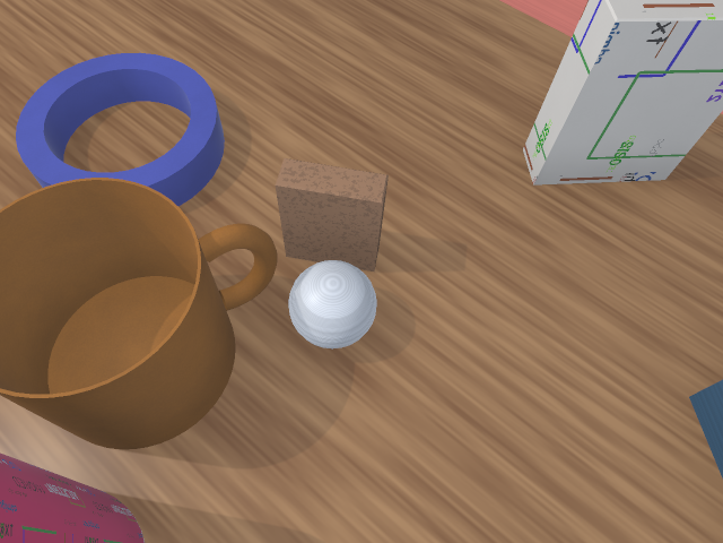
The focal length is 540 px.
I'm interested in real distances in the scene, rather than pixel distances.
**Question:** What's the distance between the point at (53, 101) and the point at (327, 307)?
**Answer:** 19.9cm

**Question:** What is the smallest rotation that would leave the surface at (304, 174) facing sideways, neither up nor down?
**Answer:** 90 degrees

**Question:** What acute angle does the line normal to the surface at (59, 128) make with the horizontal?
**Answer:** 0 degrees

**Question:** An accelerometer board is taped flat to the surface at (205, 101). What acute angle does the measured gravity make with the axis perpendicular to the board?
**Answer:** 0 degrees

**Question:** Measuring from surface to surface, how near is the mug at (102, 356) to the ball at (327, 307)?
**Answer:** 1.0cm

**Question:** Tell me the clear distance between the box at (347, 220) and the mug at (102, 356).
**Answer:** 1.9cm

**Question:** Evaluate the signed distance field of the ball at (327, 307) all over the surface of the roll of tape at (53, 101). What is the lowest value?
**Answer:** 8.7cm

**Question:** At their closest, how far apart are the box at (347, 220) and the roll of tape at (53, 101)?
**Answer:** 5.8cm

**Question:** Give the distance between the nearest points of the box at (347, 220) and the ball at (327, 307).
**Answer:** 1.1cm

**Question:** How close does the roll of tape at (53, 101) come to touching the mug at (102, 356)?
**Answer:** 3.6cm

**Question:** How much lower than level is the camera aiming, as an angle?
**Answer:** 60 degrees

